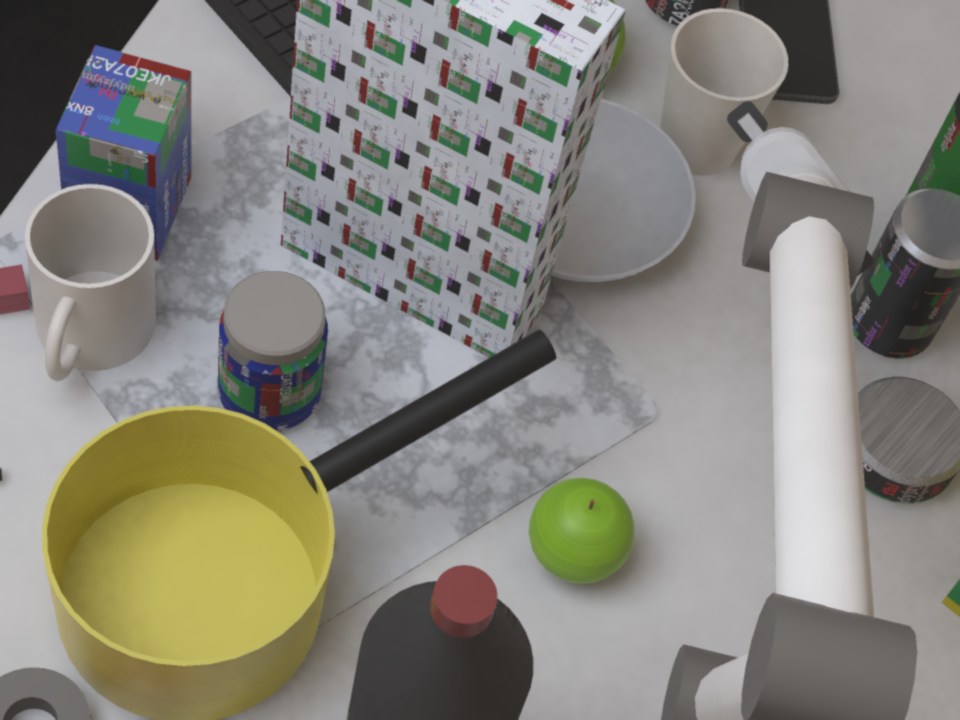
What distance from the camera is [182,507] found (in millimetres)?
1254

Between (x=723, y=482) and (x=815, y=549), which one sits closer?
(x=815, y=549)

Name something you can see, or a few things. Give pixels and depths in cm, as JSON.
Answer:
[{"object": "pot", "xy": [216, 544], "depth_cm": 124.3}, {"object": "can", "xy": [910, 276], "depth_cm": 131.1}]

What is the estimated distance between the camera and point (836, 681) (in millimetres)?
785

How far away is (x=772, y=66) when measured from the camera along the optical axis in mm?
1411

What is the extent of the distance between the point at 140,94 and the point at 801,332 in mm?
516

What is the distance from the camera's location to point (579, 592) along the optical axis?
1265 mm

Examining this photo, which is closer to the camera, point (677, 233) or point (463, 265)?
point (463, 265)

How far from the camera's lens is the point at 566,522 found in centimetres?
122.4

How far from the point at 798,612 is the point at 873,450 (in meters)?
0.530

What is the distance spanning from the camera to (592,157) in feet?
4.723

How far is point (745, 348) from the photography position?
138.3 cm

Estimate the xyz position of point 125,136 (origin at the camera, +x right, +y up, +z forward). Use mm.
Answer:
(-228, 144, 1259)

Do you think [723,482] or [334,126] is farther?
[723,482]

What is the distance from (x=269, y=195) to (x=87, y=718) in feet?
1.361

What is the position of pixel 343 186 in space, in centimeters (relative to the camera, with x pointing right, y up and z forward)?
(-8.9, 11.4, 128.1)

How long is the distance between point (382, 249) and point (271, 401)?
0.442ft

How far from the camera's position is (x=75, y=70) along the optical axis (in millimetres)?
2536
